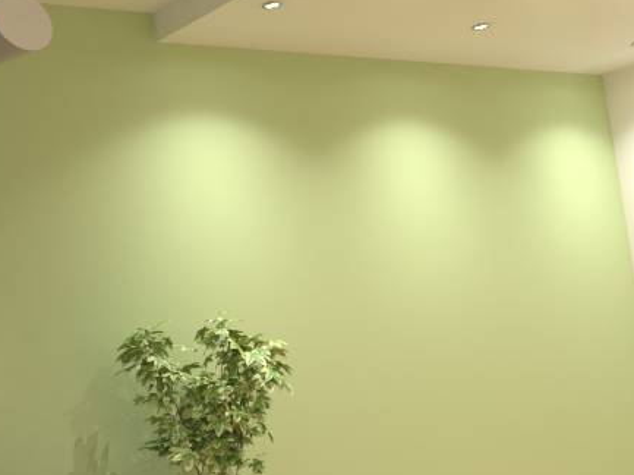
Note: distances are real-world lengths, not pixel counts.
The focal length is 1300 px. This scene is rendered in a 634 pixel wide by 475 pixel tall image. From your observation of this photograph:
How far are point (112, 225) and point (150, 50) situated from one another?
0.98 m

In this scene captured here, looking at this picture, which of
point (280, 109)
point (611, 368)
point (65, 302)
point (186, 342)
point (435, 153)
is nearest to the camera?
point (65, 302)

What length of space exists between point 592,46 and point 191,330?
349cm

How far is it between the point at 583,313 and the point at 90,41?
4002mm

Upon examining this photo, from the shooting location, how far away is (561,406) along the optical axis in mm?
8460

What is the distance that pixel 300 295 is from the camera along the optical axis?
7.09 meters

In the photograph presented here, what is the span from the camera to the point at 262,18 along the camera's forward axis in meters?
6.65

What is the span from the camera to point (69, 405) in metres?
5.95

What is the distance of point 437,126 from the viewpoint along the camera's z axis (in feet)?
26.6

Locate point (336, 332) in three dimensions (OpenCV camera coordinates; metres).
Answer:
(0.10, 0.52, 7.22)

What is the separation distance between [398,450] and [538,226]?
2.03 meters

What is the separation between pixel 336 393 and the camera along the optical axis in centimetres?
713

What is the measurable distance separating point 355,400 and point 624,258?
2.86m

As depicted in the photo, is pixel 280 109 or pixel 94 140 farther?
pixel 280 109

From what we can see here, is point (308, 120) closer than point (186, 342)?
No

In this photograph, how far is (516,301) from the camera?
834 centimetres

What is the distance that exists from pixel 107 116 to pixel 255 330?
1358mm

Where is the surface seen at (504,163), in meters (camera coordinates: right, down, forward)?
(1.19, -0.46, 8.51)

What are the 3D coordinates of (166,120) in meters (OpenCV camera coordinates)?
(-0.77, -0.59, 6.68)

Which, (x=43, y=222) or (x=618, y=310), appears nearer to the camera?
(x=43, y=222)

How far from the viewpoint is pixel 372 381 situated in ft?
24.1

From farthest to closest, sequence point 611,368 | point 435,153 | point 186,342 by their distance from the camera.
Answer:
point 611,368 > point 435,153 > point 186,342

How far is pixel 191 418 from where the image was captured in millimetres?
6057
